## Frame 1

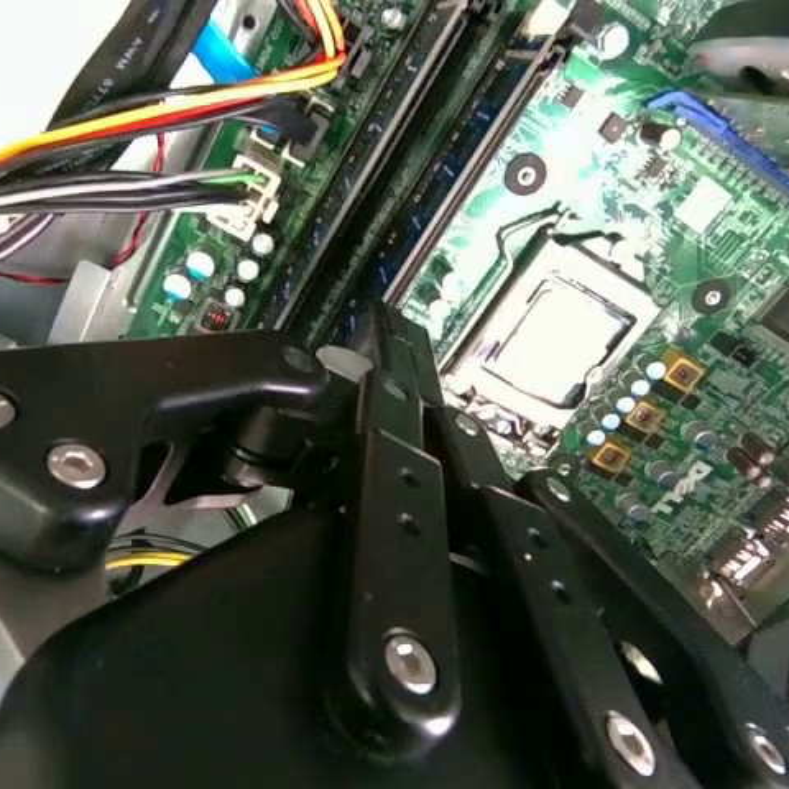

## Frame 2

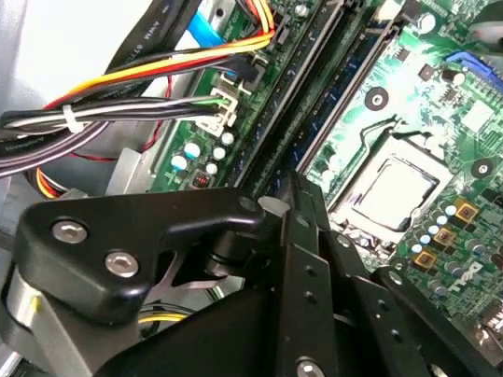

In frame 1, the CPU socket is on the right.
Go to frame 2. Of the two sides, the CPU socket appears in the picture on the right.
